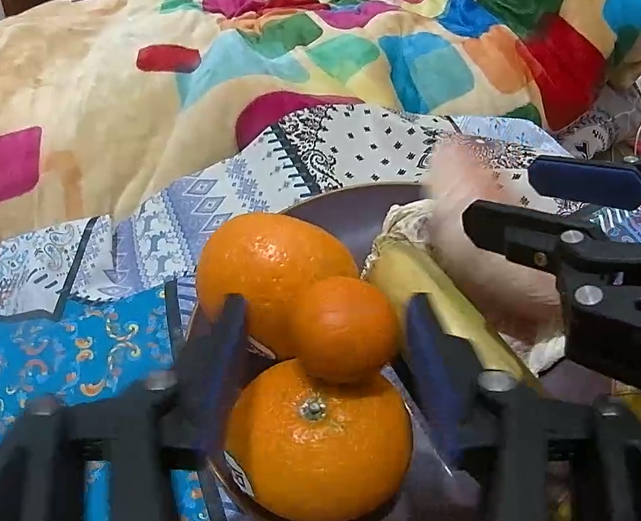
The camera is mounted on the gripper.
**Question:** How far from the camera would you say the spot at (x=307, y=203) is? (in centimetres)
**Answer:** It's 22.2 cm away.

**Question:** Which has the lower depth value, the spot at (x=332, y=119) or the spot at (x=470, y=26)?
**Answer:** The closer one is the spot at (x=332, y=119).

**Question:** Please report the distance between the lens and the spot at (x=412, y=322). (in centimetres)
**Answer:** 10.6 cm or so.

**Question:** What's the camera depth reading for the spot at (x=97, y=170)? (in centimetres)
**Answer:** Maybe 33.9 cm.

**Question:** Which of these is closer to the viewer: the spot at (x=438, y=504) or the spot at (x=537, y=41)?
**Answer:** Should be the spot at (x=438, y=504).

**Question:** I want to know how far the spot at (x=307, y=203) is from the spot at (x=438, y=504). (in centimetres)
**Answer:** My estimate is 16.5 cm.

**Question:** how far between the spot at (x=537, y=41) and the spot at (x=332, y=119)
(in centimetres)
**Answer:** Looks like 39.5 cm.

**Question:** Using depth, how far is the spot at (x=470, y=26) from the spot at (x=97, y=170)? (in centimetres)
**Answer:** Roughly 55.4 cm in a straight line.

